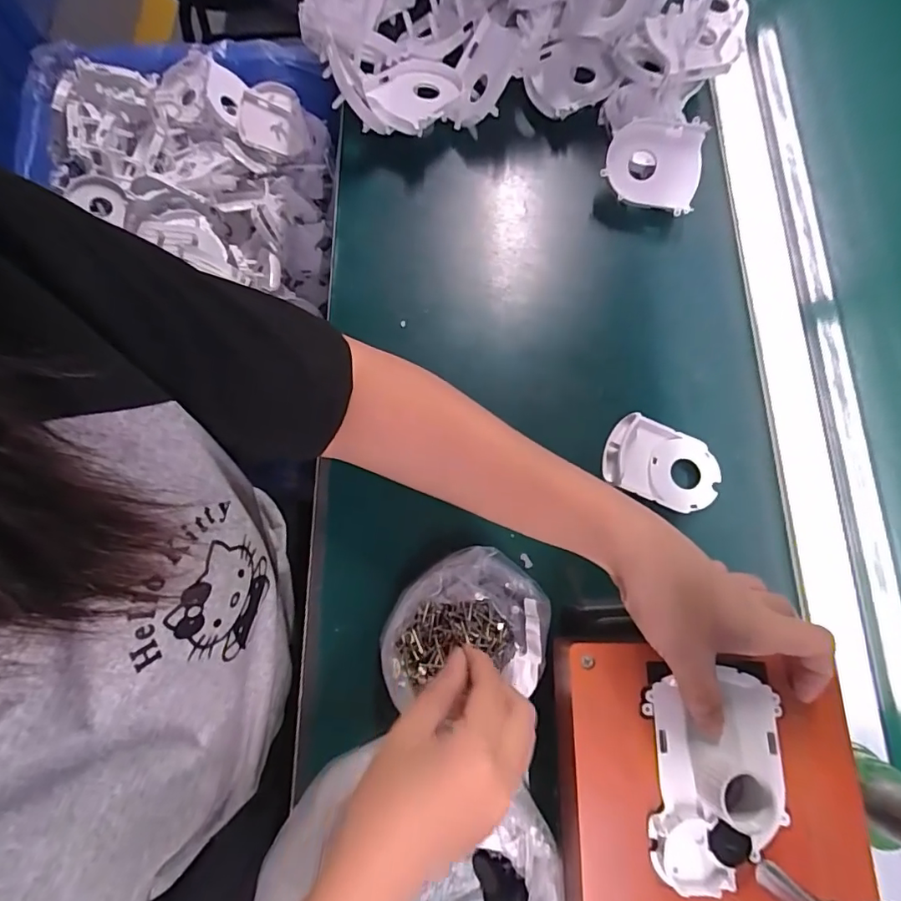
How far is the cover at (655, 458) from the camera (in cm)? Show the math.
Edge pixels: (605, 443), (718, 493)
Real size: about 9.3 cm
Apparent size = sqrt((718 - 605)^2 + (493 - 443)^2) = 124 px
Focal length: about 500 px
Depth = focal length * real size / apparent size = 500 * 9.3 / 124 = 37.5 cm
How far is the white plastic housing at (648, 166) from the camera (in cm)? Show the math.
Edge pixels: (601, 170), (701, 170)
Real size: about 8.5 cm
Apparent size = 701 - 601 = 100 px
Depth = focal length * real size / apparent size = 500 * 8.5 / 100 = 42.5 cm
